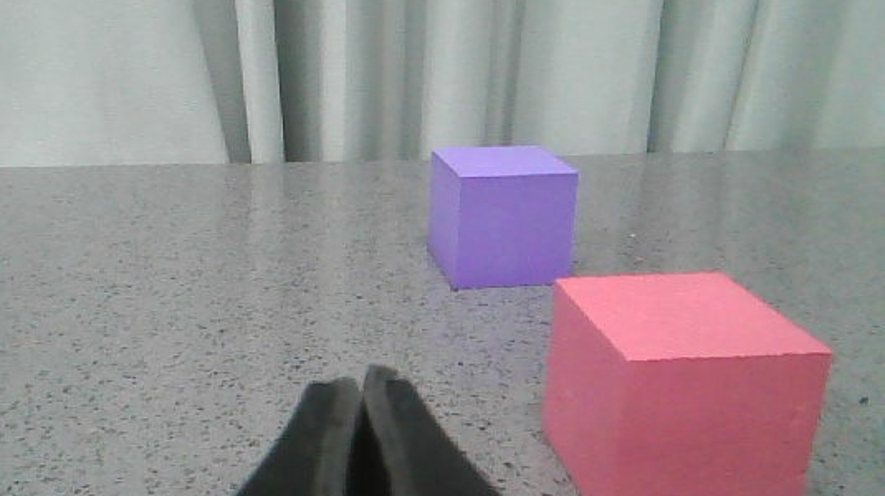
Q1. Which of the pink-red cube near 684,402 or the purple cube near 500,200 could a straight wire from the camera reach using the shorter length?
A1. the pink-red cube

Q2. For someone facing the lens head-on, which arm, right or left, would have to reach across their body to touch the pink-red cube near 684,402?
A2. right

Q3. Sweeping sideways from the photo's centre, which direction gets you to the pink-red cube near 684,402 before you hit the edge, right or left?
A3. right

Q4. If a cord tied at the lens exactly reached the purple cube near 500,200, would it be too short for the pink-red cube near 684,402?
A4. no

Q5. If the gripper's lateral error is its position minus the purple cube near 500,200's, with rightward positive in the camera view, is that error negative or positive?
A5. negative

Q6. To extend this photo's scene beyond the gripper, continuing away from the purple cube near 500,200, should I add canvas on the left or right edge?
A6. left

